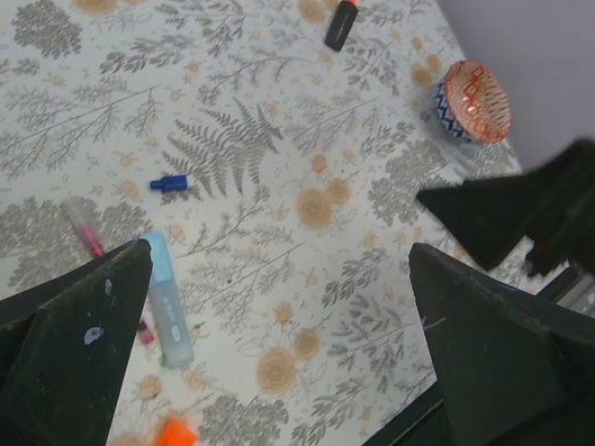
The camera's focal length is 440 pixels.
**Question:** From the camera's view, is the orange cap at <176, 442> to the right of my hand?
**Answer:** No.

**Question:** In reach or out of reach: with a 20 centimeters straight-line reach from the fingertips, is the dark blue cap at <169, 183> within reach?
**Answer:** No.

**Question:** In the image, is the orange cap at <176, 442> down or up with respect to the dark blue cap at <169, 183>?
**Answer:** down

